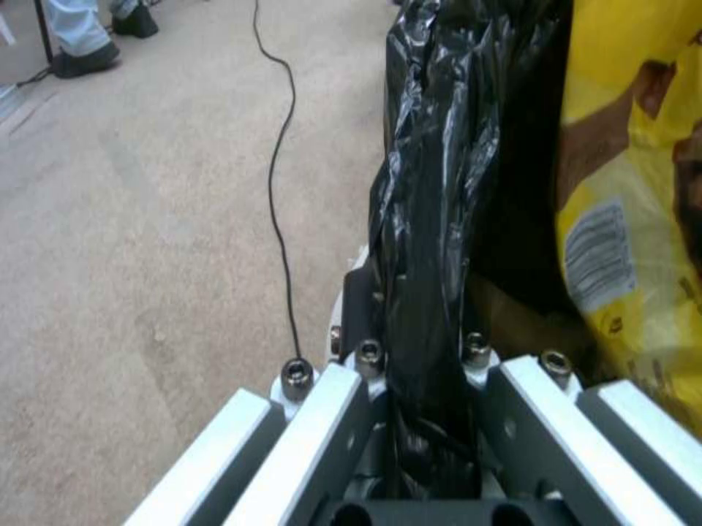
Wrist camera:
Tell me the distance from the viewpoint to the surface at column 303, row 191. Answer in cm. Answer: The depth is 73.1 cm.
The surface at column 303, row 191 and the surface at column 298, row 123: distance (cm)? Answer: Best guess: 21.7 cm.
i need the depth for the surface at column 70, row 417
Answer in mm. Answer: Its depth is about 502 mm.
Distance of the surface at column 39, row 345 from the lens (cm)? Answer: About 57.8 cm.
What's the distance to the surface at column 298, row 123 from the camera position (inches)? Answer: Maybe 34.7 in.
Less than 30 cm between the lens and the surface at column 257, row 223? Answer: no
